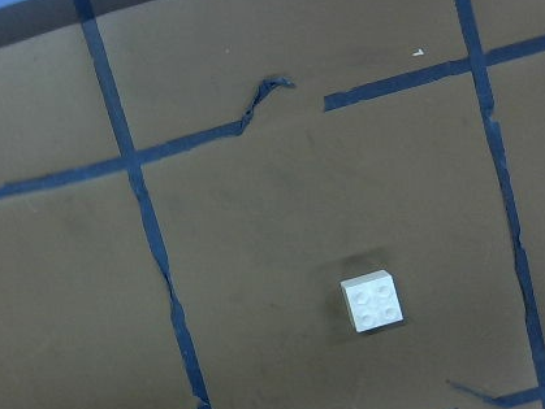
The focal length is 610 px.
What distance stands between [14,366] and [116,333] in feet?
0.25

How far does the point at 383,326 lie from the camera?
42.6cm

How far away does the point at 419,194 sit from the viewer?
0.42 m

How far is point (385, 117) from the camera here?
41.3cm

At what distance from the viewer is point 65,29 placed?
39.2 centimetres

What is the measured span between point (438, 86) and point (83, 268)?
10.57 inches

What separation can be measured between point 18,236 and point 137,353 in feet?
0.38

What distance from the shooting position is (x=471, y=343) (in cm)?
43.2

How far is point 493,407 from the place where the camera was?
438mm

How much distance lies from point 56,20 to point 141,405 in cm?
27.0

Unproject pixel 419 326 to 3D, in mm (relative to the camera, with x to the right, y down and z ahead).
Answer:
(102, 85, 428)

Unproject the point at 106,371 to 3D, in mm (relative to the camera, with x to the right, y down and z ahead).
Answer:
(-117, 118, 414)

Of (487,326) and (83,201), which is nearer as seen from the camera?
(83,201)

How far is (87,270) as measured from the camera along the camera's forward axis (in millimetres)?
407

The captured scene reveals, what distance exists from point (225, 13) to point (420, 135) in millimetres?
152

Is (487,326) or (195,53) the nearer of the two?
(195,53)

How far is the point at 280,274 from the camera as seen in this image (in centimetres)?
41.7

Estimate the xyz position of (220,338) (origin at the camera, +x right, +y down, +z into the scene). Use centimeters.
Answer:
(-3.6, 9.4, 41.8)

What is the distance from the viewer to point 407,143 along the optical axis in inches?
16.38

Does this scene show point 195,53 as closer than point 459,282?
Yes

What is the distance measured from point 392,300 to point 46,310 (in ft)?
0.77
